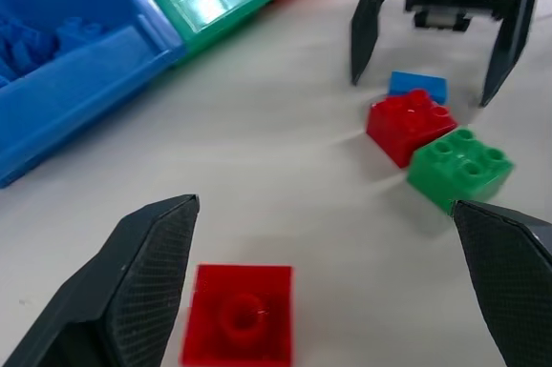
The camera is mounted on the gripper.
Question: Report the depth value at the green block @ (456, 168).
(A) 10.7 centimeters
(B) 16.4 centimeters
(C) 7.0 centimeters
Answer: B

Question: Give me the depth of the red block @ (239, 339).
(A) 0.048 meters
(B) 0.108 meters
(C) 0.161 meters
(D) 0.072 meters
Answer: B

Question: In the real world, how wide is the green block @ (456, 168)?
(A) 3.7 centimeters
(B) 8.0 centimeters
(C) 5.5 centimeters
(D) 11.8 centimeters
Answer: A

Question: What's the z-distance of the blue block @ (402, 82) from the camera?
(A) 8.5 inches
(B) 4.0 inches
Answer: A

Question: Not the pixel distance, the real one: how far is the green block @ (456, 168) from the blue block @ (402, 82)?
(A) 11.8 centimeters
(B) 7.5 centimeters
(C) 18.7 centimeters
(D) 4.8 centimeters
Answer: B

